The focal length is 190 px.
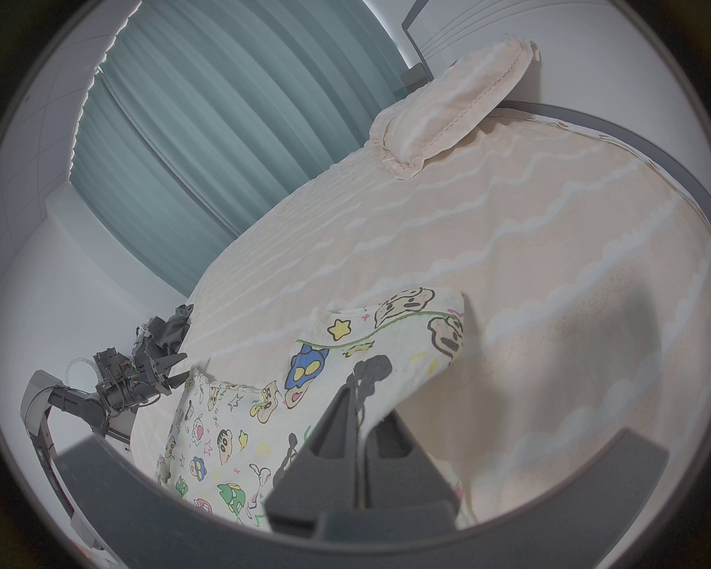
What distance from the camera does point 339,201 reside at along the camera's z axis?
42.8 cm

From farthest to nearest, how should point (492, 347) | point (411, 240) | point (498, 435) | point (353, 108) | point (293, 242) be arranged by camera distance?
1. point (353, 108)
2. point (293, 242)
3. point (411, 240)
4. point (492, 347)
5. point (498, 435)

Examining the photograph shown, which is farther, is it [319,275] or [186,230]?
[186,230]

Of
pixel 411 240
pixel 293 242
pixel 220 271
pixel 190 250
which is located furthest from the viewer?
pixel 190 250

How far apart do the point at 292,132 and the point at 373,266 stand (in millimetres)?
1286

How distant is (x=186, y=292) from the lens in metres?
1.995

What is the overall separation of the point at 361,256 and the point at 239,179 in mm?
1456

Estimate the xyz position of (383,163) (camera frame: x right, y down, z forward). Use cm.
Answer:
(7.1, -29.7, 42.1)

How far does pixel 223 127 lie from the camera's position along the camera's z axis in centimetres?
87.9

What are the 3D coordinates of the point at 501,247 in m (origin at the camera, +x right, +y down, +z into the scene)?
(0.125, -0.032, 0.137)

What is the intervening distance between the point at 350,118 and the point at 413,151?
3.361 feet

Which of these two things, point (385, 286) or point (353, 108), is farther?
point (353, 108)

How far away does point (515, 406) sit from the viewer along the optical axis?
0.244 ft

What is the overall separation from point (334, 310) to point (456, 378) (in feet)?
0.442

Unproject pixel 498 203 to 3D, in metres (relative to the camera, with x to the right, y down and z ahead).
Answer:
(0.154, -0.087, 0.165)

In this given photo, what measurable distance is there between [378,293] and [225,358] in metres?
0.297

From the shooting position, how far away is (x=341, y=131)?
39.48 inches

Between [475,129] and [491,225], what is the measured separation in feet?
1.021

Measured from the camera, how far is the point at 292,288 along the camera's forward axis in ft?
0.951

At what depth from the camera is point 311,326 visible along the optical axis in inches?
7.08

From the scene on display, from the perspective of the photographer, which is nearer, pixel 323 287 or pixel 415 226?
pixel 415 226

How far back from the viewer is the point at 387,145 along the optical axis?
0.409 metres

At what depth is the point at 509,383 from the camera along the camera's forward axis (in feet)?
0.275
